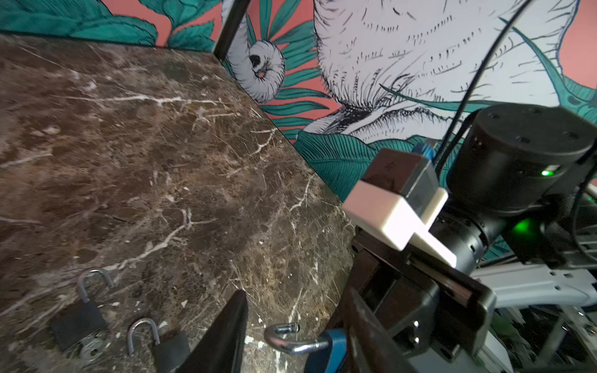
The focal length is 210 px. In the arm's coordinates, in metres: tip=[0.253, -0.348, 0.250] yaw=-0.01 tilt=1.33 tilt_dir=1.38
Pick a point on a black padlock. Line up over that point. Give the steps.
Black padlock: at (171, 351)
Spot straight below the gripper: (163, 369)
Error right in the picture ≈ -0.001 m
Error up in the picture ≈ 0.013 m
Picture right, in the arm's axes = (cos(yaw), sin(yaw)) = (cos(-0.01), sin(-0.01)) = (1.000, -0.010)
Picture up, in the arm's axes = (-sin(yaw), cos(yaw)) = (0.010, 1.000)
Move = error right × picture right + error up × picture up = -0.001 × (1.000, -0.010) + 0.013 × (0.010, 1.000) = (-0.001, 0.013) m
Target = tip + move = (0.253, -0.348) + (-0.001, 0.013) = (0.252, -0.335) m
Length of the move = √((-0.001)² + 0.013²) = 0.013 m
Lined up before the move (within 0.02 m)? 0.013 < 0.02, so yes
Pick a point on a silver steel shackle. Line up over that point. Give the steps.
Silver steel shackle: at (287, 346)
Spot straight below the gripper: (163, 369)
Error right in the picture ≈ 0.024 m
Error up in the picture ≈ -0.008 m, ignoring height (the point only appears above the landing spot because of the viewpoint)
Picture right, in the arm's axes = (cos(yaw), sin(yaw)) = (cos(-0.01), sin(-0.01)) = (1.000, -0.010)
Picture up, in the arm's axes = (-sin(yaw), cos(yaw)) = (0.010, 1.000)
Move = error right × picture right + error up × picture up = 0.024 × (1.000, -0.010) + (-0.008) × (0.010, 1.000) = (0.024, -0.008) m
Target = tip + move = (0.253, -0.348) + (0.024, -0.008) = (0.277, -0.356) m
Length of the move = √(0.024² + (-0.008)²) = 0.025 m
Lined up before the move (within 0.02 m)? 0.025 ≥ 0.02, so no
